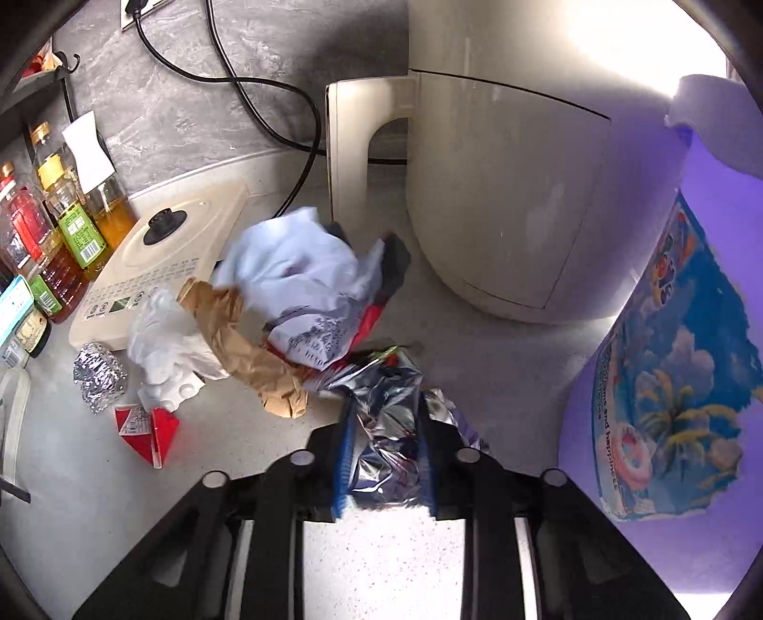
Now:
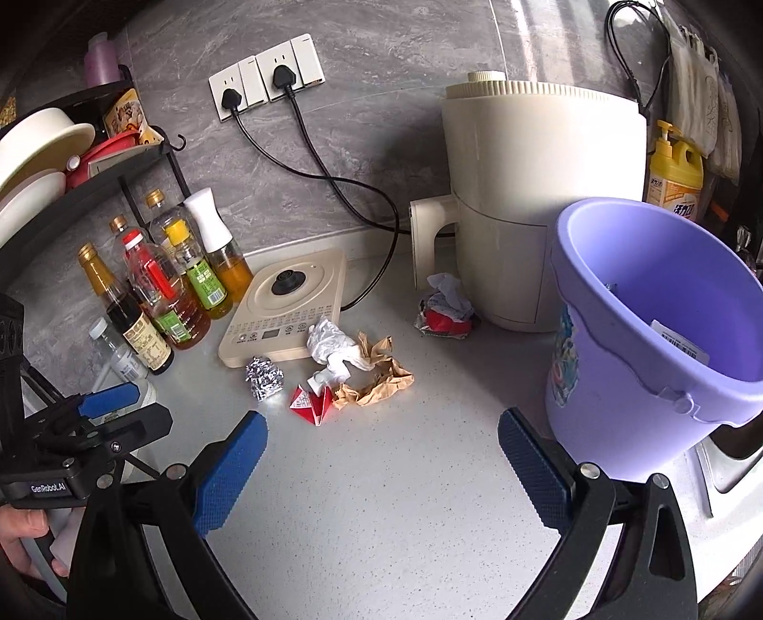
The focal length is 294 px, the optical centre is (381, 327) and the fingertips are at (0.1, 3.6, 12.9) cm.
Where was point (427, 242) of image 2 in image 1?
[353, 152]
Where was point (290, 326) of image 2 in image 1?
[141, 292]
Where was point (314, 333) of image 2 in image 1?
[141, 313]
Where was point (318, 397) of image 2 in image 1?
[154, 423]
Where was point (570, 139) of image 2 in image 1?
out of view
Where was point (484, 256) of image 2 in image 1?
[455, 171]
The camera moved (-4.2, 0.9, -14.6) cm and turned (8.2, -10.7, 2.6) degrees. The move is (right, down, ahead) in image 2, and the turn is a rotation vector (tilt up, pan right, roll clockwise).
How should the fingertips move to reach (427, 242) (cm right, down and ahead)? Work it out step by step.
Same point in image 1: (353, 152)
Lens distortion: too large to triangulate
Depth by eye ~ 31.3 cm
Right of the camera ~ 5.1 cm
Down from the camera ~ -9.3 cm
From the fingertips = (right, down, depth) - fingertips = (5.1, -9.3, 31.3) - (0.1, 3.6, 12.9) = (5.0, -12.9, 18.4) cm
Between the fingers? no
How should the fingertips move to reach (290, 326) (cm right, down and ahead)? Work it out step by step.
Same point in image 1: (141, 292)
Lens distortion: too large to triangulate
Depth by eye ~ 35.2 cm
Right of the camera ~ -11.2 cm
Down from the camera ~ -0.1 cm
From the fingertips = (right, down, depth) - fingertips = (-11.2, -0.1, 35.2) - (0.1, 3.6, 12.9) = (-11.3, -3.7, 22.3) cm
Between the fingers? no
